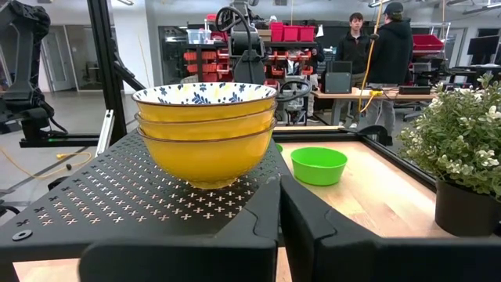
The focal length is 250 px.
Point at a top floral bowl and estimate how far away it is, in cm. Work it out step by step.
Pixel: (174, 106)
Edge pixels: (137, 105), (274, 97)
Size in the image = √((274 - 137)² + (105 - 97)²) = 137 px
Real size ≈ 10.1 cm
Depth = focal length · real size / size in the image = 250 · 10.1 / 137 = 18.4 cm
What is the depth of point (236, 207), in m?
0.204
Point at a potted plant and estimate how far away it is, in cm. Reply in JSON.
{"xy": [452, 140], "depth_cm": 32.4}
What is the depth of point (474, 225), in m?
0.356
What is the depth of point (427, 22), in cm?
461.5
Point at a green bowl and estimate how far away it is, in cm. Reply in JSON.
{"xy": [326, 160], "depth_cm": 60.2}
